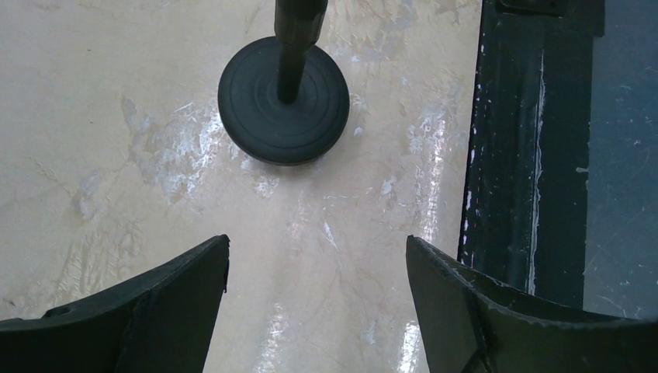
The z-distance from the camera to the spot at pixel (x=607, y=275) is 29.6 cm.
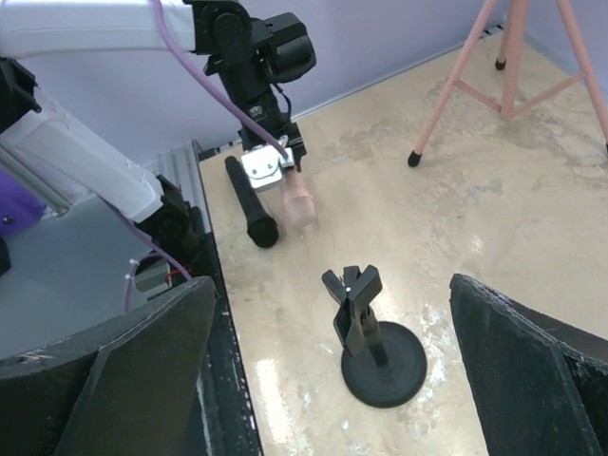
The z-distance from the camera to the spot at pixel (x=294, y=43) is 50.3 cm.
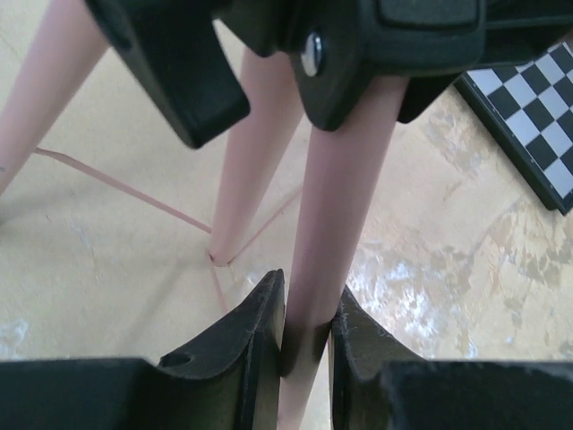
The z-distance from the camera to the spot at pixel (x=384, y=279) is 34.4 cm.
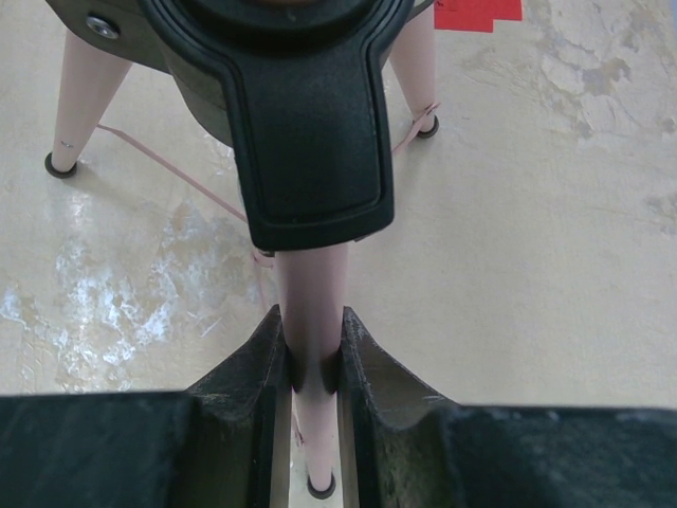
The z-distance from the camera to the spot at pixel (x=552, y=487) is 3.0 cm.
